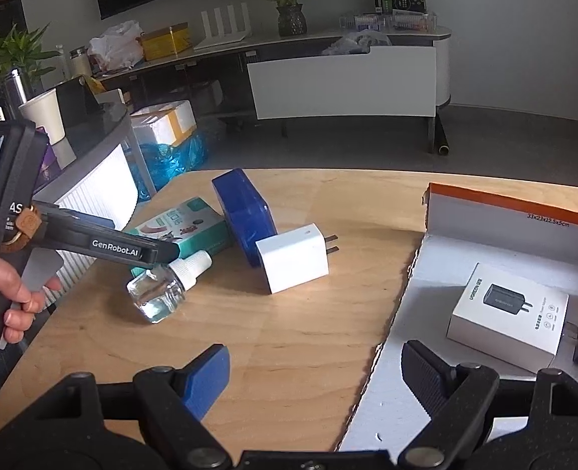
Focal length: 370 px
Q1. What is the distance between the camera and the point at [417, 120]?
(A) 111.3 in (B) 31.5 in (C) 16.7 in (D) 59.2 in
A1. D

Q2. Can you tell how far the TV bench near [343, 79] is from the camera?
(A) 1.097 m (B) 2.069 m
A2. A

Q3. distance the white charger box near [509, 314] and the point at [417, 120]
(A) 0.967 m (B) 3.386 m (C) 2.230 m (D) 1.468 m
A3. D

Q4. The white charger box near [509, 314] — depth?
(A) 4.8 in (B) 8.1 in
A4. B

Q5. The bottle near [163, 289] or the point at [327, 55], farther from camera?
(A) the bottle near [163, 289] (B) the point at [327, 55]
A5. B

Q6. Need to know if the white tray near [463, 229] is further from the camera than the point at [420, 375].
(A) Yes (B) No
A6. A

